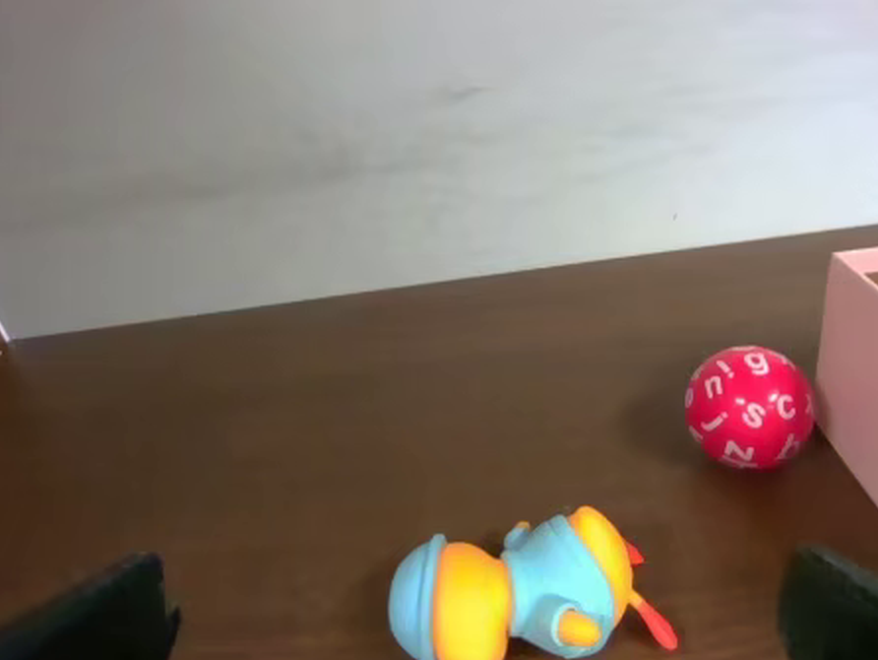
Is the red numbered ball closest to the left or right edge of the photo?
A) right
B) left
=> A
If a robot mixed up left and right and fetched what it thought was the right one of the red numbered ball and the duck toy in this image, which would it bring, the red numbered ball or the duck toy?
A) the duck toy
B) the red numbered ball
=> A
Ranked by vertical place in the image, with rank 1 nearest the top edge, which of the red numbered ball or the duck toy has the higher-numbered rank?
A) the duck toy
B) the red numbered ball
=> A
